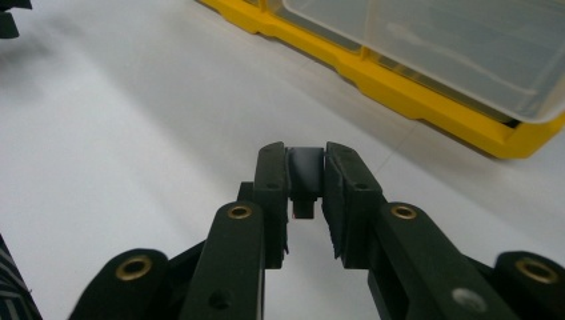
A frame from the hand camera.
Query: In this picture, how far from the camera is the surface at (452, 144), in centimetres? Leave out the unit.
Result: 22.2
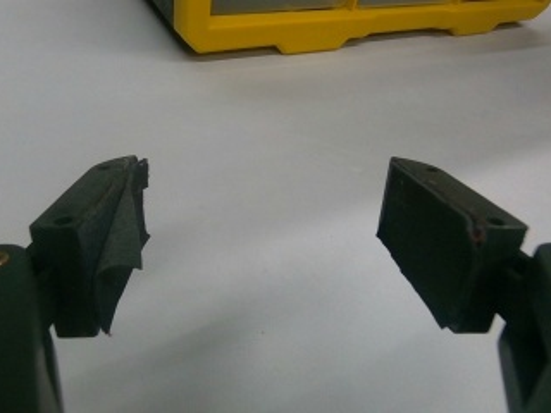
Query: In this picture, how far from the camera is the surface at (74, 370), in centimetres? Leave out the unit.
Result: 10.6
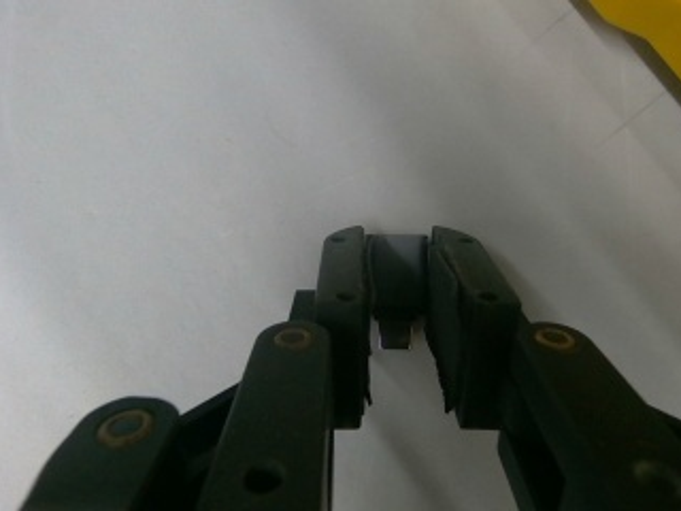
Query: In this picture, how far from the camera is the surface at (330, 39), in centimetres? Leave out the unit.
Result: 11.5
